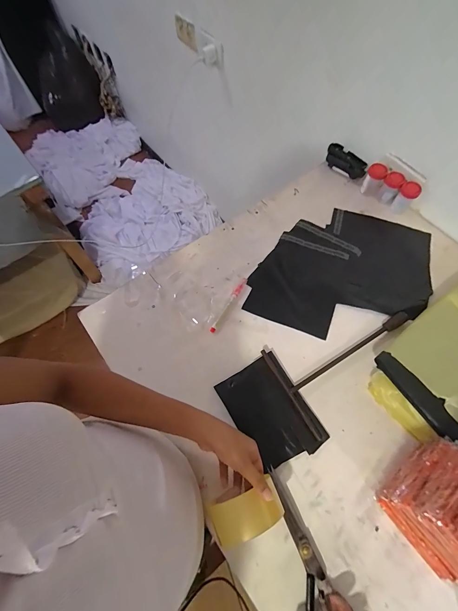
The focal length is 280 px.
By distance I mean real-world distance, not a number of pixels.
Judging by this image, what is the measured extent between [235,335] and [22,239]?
2.952 ft

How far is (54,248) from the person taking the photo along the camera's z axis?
4.563 feet

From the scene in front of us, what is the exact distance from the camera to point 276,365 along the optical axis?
540 mm

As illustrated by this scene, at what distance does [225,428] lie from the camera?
0.395 metres

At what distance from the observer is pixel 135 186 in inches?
74.40

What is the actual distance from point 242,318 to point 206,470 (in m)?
0.285

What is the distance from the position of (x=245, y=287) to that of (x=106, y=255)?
109.7 cm

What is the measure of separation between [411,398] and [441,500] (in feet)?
0.552

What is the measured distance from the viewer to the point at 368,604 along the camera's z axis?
410 millimetres

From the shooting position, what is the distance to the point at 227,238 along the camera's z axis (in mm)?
676

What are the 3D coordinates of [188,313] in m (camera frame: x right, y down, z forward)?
(-0.084, 0.017, 0.586)

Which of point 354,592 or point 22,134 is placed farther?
point 22,134

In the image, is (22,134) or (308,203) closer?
(308,203)

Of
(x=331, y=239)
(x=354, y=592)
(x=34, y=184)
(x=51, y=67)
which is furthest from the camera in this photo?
(x=51, y=67)

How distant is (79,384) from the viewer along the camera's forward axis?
0.374 metres

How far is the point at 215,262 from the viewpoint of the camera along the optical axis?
649mm

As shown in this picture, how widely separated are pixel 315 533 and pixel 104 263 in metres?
1.439

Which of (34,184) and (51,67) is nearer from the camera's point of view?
(34,184)

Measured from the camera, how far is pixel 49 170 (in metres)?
1.779

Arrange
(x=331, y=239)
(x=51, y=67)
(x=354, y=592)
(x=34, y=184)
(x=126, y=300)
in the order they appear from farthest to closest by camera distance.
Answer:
1. (x=51, y=67)
2. (x=34, y=184)
3. (x=331, y=239)
4. (x=126, y=300)
5. (x=354, y=592)

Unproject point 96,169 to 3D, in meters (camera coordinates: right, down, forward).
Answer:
(-0.881, -0.906, 1.863)

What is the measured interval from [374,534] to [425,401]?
0.228 meters

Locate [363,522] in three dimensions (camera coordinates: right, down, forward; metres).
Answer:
(0.216, 0.349, 0.449)
